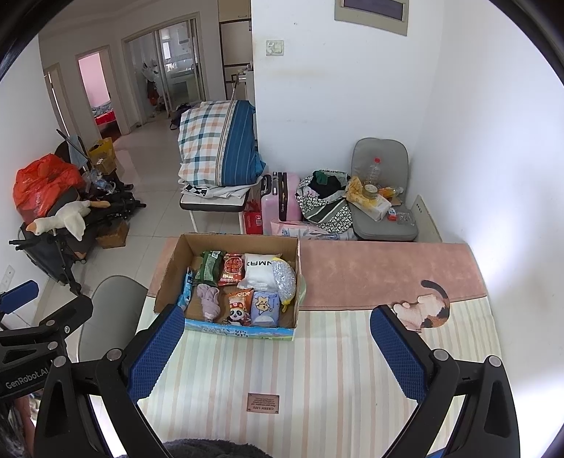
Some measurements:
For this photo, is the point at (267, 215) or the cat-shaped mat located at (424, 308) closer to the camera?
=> the cat-shaped mat located at (424, 308)
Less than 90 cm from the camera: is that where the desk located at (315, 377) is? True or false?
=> true
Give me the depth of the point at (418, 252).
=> approximately 68.5 cm
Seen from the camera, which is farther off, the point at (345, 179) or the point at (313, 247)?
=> the point at (345, 179)
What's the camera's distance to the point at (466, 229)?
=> approximately 72.6 cm
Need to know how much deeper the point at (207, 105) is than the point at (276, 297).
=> approximately 71.9 cm
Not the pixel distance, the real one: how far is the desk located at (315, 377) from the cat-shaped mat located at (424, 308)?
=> approximately 38.4 cm
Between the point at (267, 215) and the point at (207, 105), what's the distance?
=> approximately 83.4 cm
